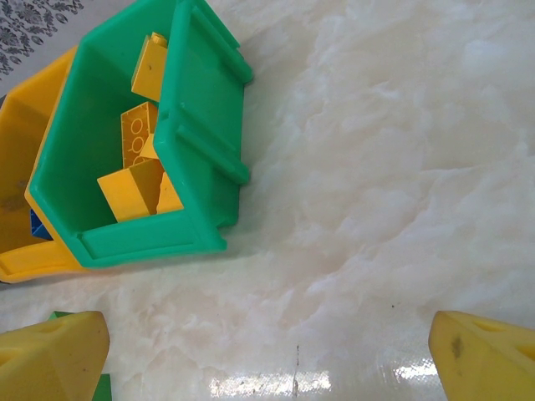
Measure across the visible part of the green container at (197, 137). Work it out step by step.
Real size ~ 13.0 cm
Edge pixels: (49, 130), (240, 137)
Apparent size = sqrt((240 - 49)**2 + (137 - 130)**2) = 191 px
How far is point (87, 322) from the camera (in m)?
0.084
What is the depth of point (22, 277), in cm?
27.5
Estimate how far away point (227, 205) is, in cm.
20.3
